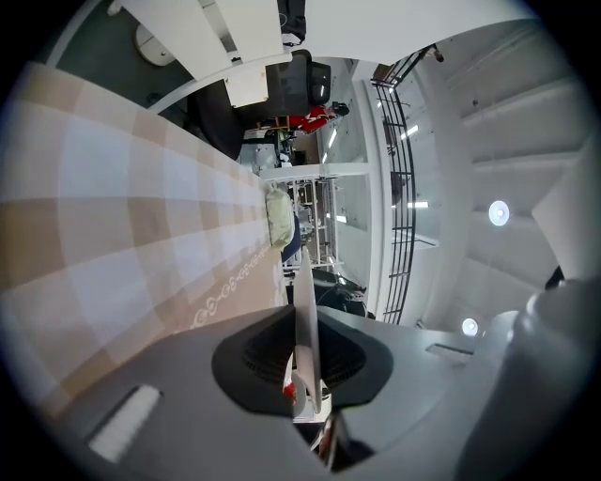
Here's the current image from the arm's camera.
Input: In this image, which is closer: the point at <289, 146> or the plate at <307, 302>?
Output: In this photo, of the point at <289, 146> and the plate at <307, 302>, the one closer to the camera is the plate at <307, 302>.
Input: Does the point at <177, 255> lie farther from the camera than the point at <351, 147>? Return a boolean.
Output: false
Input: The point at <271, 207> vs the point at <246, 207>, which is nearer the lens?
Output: Comparing how far the point at <271, 207> and the point at <246, 207> are from the camera, the nearer is the point at <246, 207>.
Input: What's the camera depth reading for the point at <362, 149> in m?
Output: The point at <362, 149> is at a depth of 2.65 meters.
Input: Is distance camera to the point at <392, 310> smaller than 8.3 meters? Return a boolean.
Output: true
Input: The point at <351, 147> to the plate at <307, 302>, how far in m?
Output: distance from the point at <351, 147> to the plate at <307, 302> is roughly 4.03 meters
